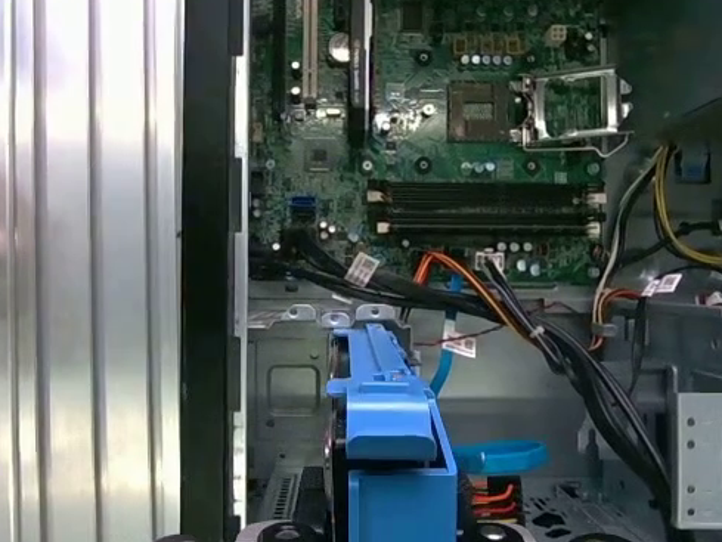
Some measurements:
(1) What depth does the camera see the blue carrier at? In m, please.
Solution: 0.111
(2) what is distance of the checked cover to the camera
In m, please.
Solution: not in frame
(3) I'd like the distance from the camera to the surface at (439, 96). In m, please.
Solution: 0.418
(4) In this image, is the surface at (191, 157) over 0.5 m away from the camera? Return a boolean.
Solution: false
